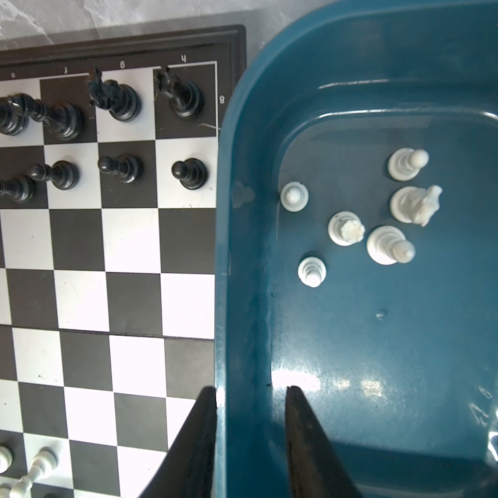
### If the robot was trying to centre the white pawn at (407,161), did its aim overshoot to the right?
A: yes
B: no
B

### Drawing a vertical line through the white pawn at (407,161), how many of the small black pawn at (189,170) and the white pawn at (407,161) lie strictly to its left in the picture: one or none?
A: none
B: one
B

